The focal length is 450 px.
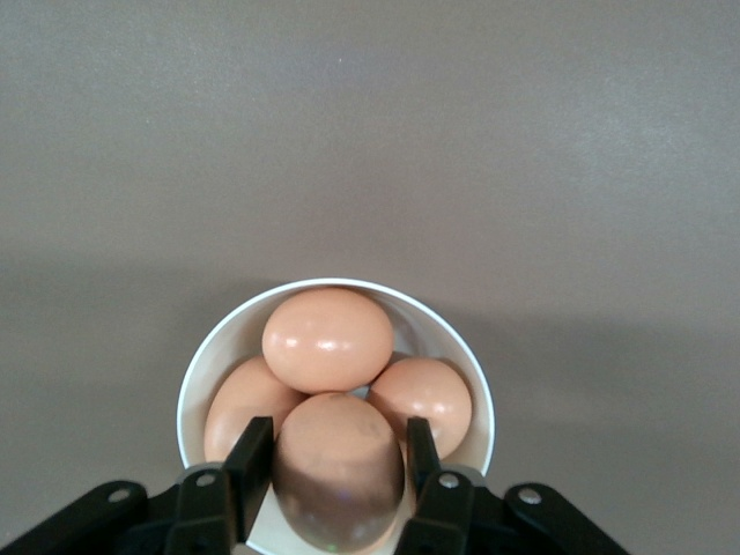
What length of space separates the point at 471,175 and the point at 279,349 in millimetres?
110

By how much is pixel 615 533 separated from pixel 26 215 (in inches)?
12.67

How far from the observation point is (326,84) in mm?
190

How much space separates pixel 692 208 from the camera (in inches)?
7.81

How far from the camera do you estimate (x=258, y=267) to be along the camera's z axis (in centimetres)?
20.3

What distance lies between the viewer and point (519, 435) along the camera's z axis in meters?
0.216

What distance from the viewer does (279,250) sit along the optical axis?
0.202 m

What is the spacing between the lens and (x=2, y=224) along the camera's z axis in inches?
7.87

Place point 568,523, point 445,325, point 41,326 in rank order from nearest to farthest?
point 568,523 < point 445,325 < point 41,326

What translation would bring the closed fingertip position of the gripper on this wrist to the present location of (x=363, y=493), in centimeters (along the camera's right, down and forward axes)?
(0.8, 0.4, -3.1)

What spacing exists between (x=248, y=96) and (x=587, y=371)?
0.199 meters

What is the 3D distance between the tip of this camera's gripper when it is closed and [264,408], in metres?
0.033

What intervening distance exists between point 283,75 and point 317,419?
141 mm

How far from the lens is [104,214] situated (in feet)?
0.654

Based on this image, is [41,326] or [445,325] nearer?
[445,325]

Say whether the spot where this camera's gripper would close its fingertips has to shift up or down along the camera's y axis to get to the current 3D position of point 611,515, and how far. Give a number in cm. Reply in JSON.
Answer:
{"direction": "down", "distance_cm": 5.9}

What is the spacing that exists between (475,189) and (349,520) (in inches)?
5.49

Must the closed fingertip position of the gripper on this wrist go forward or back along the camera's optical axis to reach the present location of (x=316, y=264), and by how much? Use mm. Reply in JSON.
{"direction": "forward", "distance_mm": 39}

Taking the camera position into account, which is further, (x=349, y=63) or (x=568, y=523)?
(x=349, y=63)

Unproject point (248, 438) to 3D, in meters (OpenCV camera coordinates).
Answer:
(-0.039, 0.050, 0.140)

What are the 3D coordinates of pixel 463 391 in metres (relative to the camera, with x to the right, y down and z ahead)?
(0.036, 0.045, 0.179)

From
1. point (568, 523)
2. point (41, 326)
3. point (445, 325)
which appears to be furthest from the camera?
point (41, 326)

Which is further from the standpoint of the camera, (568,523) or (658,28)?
(658,28)

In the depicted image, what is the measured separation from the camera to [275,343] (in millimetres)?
163

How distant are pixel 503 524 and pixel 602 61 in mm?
185

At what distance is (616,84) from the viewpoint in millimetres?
190

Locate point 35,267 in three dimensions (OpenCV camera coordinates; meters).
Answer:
(-0.155, -0.005, 0.203)
